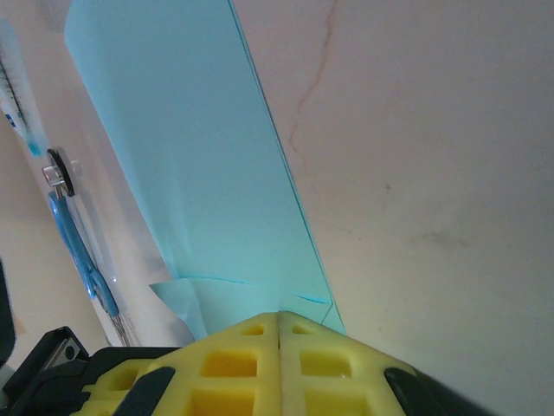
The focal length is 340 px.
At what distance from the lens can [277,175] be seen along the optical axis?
0.234ft

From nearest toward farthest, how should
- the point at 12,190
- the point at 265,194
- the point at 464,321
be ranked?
the point at 464,321 < the point at 265,194 < the point at 12,190

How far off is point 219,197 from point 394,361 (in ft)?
0.189

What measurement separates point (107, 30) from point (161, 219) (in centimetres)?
6.8

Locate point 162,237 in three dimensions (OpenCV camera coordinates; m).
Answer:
(-0.048, 0.013, 0.144)

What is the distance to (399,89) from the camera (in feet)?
0.152

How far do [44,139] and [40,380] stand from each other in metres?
0.272

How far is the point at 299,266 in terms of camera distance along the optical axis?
0.256 ft

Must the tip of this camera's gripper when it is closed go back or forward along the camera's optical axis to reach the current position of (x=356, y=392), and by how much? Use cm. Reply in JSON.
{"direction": "back", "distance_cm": 3.5}

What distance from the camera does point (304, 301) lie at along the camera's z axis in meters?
0.082

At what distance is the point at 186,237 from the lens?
0.123 m

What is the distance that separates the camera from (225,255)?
0.103 m

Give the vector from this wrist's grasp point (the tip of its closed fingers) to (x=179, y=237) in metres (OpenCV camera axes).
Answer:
(-0.037, -0.022, 0.034)

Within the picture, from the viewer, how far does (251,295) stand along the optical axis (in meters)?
0.101

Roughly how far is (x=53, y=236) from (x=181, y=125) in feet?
2.182

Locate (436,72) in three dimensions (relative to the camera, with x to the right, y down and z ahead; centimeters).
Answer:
(2.0, -1.7, 4.2)

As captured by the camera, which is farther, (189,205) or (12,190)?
(12,190)

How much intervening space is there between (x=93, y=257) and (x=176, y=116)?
12.58 inches

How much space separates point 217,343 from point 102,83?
0.362ft

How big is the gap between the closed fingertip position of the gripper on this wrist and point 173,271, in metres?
0.072

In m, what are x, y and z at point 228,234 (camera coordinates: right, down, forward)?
(-0.013, 0.008, 0.097)

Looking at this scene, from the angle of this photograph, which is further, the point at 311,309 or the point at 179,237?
the point at 179,237

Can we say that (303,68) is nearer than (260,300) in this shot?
Yes

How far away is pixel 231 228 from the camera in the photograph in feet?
0.310

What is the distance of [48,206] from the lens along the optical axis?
62.3 centimetres

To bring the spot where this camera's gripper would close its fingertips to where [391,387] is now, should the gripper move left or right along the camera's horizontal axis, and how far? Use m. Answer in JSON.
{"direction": "right", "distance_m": 0.018}

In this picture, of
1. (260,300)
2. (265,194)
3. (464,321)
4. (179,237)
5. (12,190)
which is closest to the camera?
(464,321)
